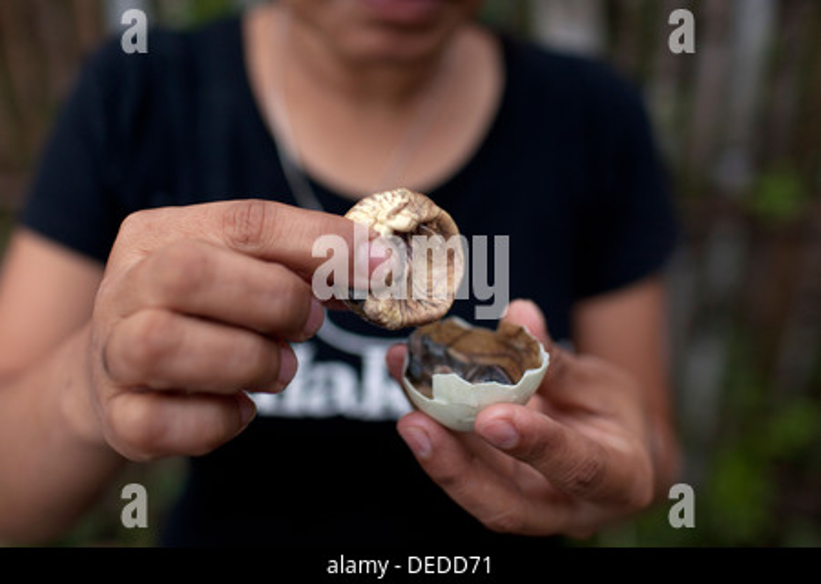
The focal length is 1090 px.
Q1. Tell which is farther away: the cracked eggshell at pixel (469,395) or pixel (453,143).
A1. Pixel (453,143) is deeper.

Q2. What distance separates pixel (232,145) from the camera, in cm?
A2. Estimated at 49.9 cm.

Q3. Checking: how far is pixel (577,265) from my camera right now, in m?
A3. About 0.556 m from the camera.

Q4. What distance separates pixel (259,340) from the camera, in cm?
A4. That's 33.7 cm.

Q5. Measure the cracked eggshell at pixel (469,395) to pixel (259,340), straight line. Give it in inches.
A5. Best guess: 3.1 in.

